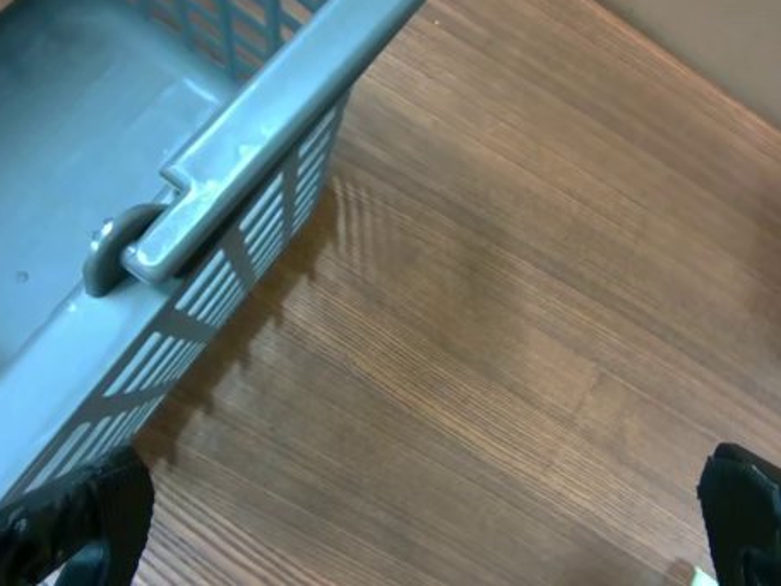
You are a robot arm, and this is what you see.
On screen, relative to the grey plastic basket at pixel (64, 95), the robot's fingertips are lower.
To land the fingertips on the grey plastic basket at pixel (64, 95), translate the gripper 24 centimetres to the left, 2 centimetres up and 30 centimetres forward.
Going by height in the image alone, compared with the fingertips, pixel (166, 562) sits lower.
